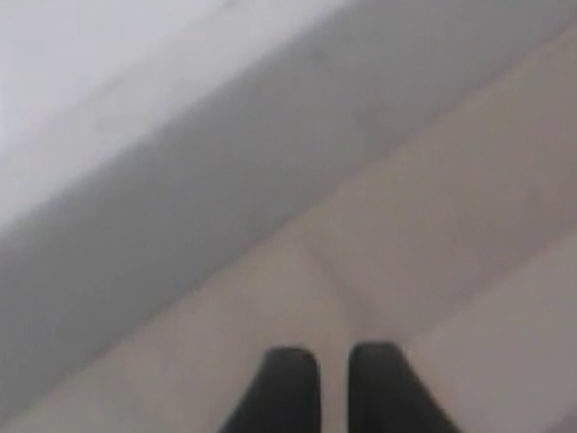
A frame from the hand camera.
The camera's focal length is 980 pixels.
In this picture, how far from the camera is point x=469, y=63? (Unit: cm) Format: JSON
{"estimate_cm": 11.0}
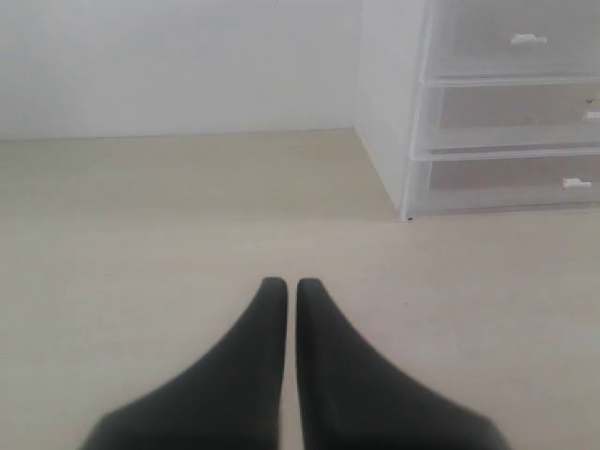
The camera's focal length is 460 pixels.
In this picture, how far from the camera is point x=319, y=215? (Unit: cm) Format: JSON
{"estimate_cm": 49.9}
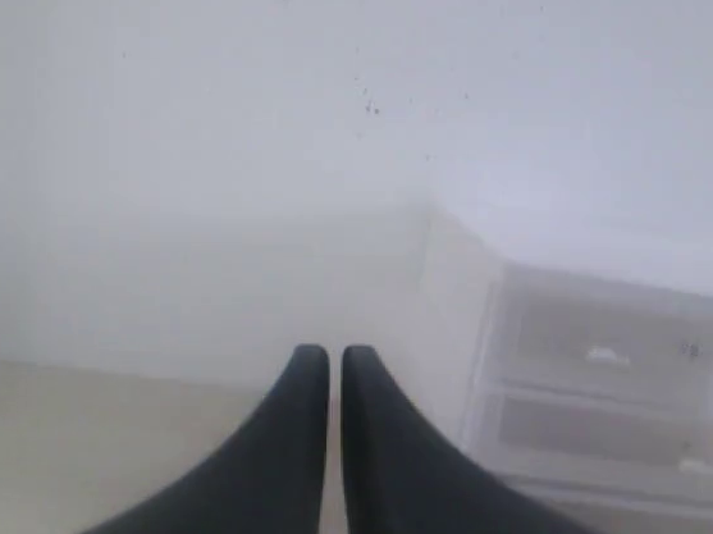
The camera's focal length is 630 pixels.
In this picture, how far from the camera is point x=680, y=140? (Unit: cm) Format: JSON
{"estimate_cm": 66.9}
